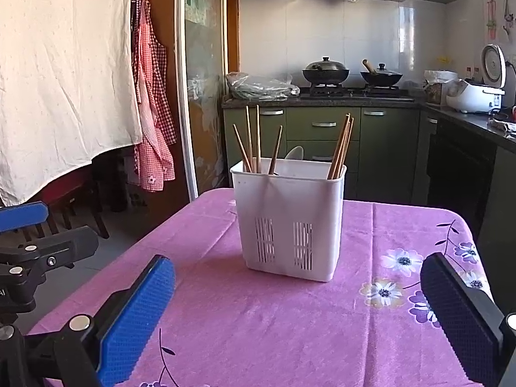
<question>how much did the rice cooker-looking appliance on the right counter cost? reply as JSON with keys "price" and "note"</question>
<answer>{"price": null, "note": "can't tell the price from a photo"}</answer>
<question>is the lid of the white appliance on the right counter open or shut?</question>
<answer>open</answer>
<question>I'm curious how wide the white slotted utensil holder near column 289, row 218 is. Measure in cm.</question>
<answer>13.9 cm.</answer>
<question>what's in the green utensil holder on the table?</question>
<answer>the holder is white, not green; it has chopsticks in it</answer>
